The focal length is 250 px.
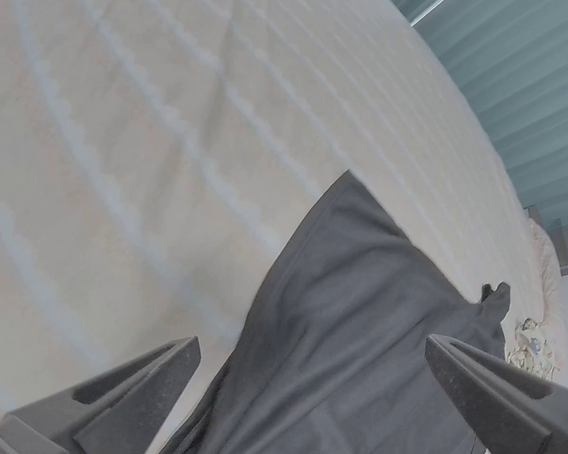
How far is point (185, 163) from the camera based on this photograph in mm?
195

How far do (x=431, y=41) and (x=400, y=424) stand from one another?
1.616 meters

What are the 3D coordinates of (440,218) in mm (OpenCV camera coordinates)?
(277, -14, 386)

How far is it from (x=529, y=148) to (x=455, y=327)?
1.483 metres

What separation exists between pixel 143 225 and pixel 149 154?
0.188 ft

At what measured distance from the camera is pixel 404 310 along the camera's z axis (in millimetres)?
264

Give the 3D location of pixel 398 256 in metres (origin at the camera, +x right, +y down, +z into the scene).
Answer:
(0.140, 0.037, 0.281)

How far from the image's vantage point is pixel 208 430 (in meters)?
0.141

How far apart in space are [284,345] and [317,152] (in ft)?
0.666

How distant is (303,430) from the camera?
172 mm

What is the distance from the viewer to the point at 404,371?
243 mm

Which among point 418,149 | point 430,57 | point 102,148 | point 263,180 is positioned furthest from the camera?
point 430,57

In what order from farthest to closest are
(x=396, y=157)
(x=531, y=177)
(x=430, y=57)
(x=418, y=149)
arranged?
(x=531, y=177) > (x=430, y=57) > (x=418, y=149) > (x=396, y=157)

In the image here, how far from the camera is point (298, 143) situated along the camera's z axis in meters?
0.263

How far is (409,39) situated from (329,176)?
2.763ft

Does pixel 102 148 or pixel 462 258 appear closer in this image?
pixel 102 148

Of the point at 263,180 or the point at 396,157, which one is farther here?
the point at 396,157

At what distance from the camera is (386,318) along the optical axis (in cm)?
24.8

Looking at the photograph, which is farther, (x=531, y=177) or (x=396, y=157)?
(x=531, y=177)

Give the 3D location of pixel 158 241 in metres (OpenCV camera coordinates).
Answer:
(-0.092, 0.011, 0.171)

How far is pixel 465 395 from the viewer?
56 millimetres

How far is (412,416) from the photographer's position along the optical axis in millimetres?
230

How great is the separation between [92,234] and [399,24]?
1100 mm
